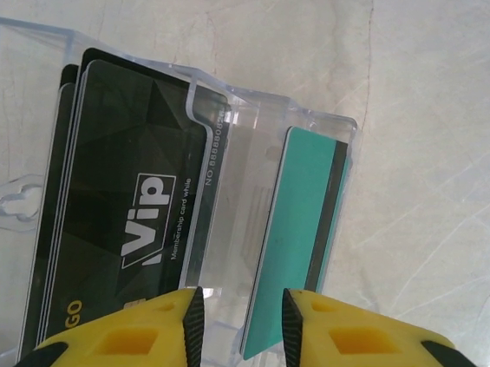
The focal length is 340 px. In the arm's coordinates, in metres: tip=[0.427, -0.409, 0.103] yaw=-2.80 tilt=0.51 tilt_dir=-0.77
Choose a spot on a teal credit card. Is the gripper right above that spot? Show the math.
Teal credit card: at (302, 229)
Where the gripper would land: (261, 278)
Error right in the image ≈ 0.013 m
Error up in the image ≈ 0.015 m
Image right, in the arm's axes = (cos(yaw), sin(yaw)) = (cos(-2.80), sin(-2.80)) = (-0.942, -0.335)
Image up, in the arm's axes = (-sin(yaw), cos(yaw)) = (0.335, -0.942)
Move = error right * image right + error up * image up = 0.013 * (-0.942, -0.335) + 0.015 * (0.335, -0.942) = (-0.007, -0.018) m
Goal = tip + move = (0.427, -0.409) + (-0.007, -0.018) = (0.420, -0.427) m
Length of the move = sqrt((-0.007)^2 + (-0.018)^2) = 0.019 m
Lined up (within 0.02 m)? 0.019 < 0.02, so yes
